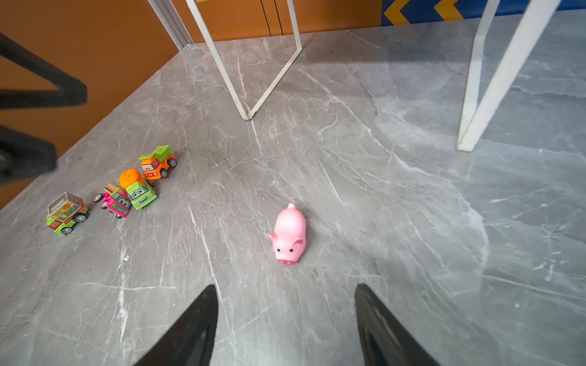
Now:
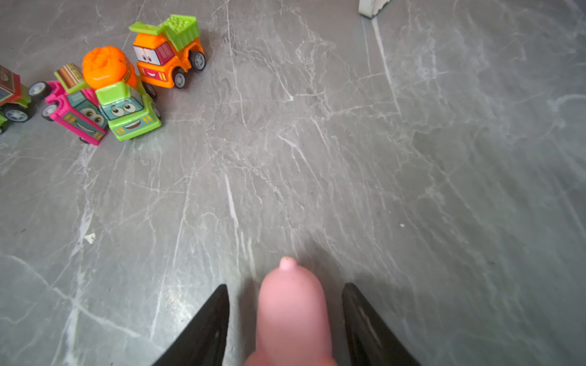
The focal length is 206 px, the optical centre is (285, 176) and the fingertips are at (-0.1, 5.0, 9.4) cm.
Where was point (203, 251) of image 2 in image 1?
[181, 241]
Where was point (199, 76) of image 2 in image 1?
[174, 169]
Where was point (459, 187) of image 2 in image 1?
[284, 176]
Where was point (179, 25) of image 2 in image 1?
[160, 150]
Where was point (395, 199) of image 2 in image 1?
[260, 189]
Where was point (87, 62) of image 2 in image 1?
[121, 178]
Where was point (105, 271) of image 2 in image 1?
[135, 269]
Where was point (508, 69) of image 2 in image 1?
[303, 124]
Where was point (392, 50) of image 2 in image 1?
[259, 130]
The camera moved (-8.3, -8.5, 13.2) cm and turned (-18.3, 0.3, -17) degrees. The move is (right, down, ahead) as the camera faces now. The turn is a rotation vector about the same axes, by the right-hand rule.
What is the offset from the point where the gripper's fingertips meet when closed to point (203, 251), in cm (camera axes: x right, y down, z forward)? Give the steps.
In image 1: (181, 241)
Lens distortion: small
Corrected for the turn = (181, 241) rotated by (18.3, -0.3, 17) degrees = (178, 142)
Shift in y = 142 - 251 = -109 px
Pixels from centre = 142 - 176 = -34 px
Depth = (focal length * move down - pixels from centre * move ahead) / shift = (206 * (-8.5) - (-34) * 13.2) / (-109) = (-1751 - (-448.8)) / (-109) = -1302.2 / (-109) = 11.9 cm
Right of the camera ≈ -4.8 cm
Down from the camera ≈ 4.1 cm
From the fingertips = (right, down, depth) - fingertips = (-4.8, 4.1, 11.9) - (-0.1, 5.0, 9.4) = (-4.7, -0.9, 2.5) cm
Between the fingers? no
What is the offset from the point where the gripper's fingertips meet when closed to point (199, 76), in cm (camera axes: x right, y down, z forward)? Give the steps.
In image 1: (174, 169)
Lens distortion: small
Corrected for the turn = (174, 169) rotated by (18.3, -0.3, 17) degrees = (180, 64)
Shift in x = 180 - 199 = -19 px
Pixels from centre = 180 - 285 = -105 px
Depth = (focal length * move right - pixels from centre * move ahead) / shift = (206 * (-8.3) - (-105) * 13.2) / (-19) = (-1709.8 - (-1386)) / (-19) = -323.8 / (-19) = 17.0 cm
Right of the camera ≈ -7.1 cm
Down from the camera ≈ -7.7 cm
From the fingertips = (right, down, depth) - fingertips = (-7.1, -7.7, 17.0) - (-0.1, 5.0, 9.4) = (-7.0, -12.7, 7.6) cm
Between the fingers? no
